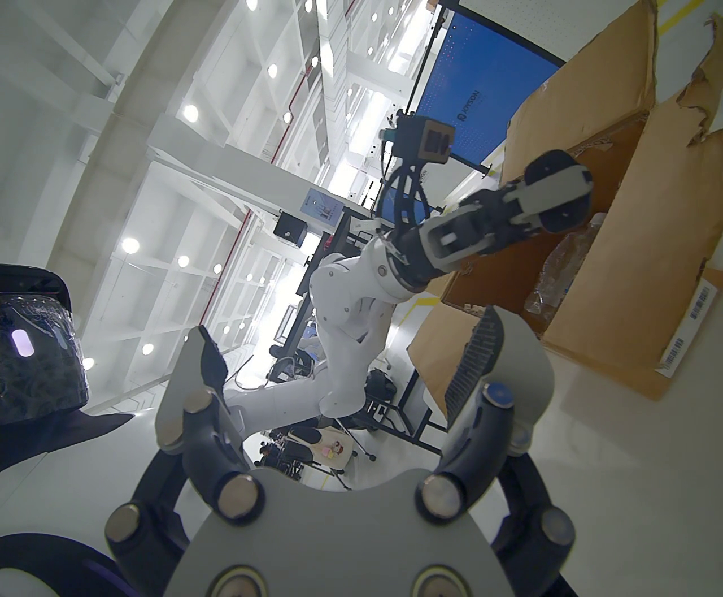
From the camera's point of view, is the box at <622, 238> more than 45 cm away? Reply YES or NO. NO
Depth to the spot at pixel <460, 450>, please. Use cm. That's 6.6 cm.
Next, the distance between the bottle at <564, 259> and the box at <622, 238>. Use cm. 23.4 cm or so.
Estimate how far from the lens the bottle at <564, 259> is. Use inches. I'd estimate 16.5 in.
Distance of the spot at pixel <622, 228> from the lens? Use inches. About 8.5 in from the camera.
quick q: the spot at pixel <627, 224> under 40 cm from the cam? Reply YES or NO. YES
